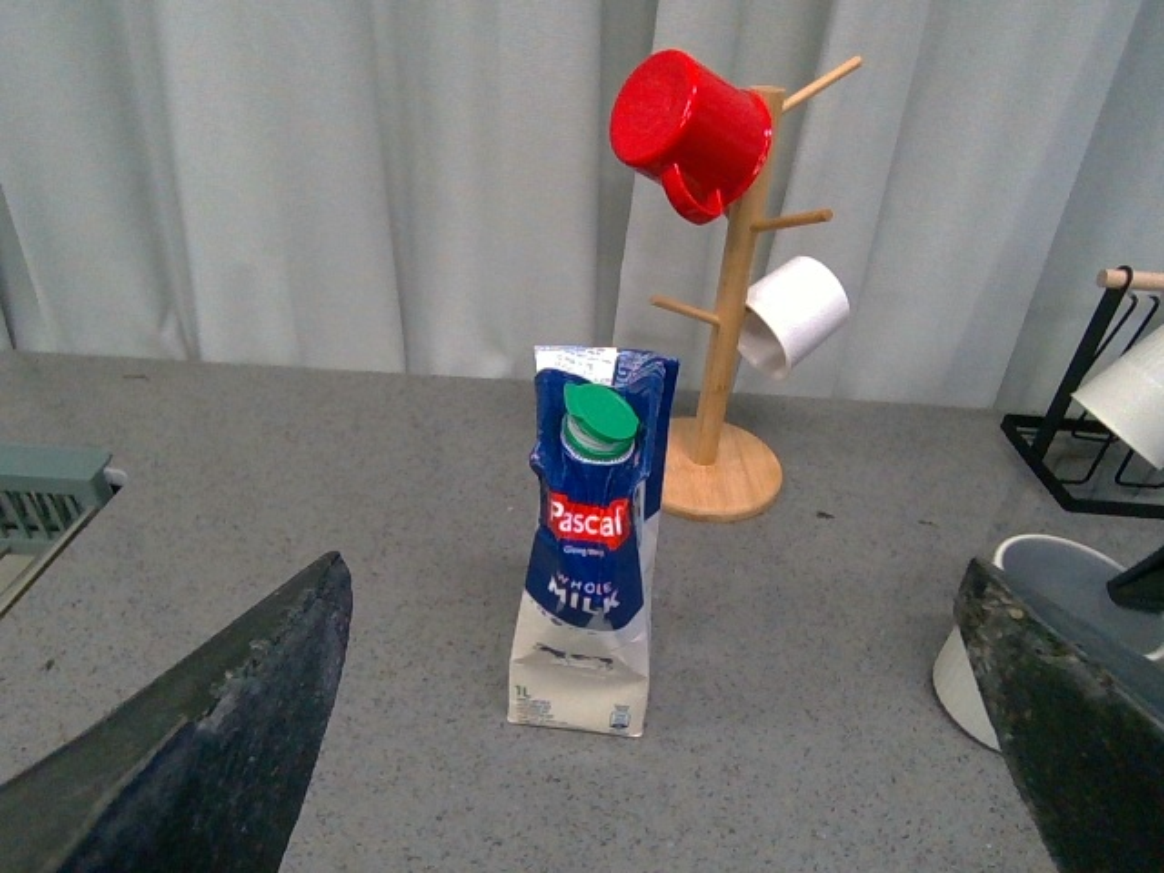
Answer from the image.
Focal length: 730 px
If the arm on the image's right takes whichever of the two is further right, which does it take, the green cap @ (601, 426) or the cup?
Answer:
the cup
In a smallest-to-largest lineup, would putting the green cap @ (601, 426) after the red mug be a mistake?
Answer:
yes
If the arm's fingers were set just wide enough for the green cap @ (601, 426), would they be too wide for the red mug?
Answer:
no
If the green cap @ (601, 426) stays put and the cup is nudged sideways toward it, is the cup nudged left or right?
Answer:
left
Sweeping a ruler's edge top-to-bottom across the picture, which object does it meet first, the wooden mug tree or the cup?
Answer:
the cup
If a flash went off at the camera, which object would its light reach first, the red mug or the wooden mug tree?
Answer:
the red mug
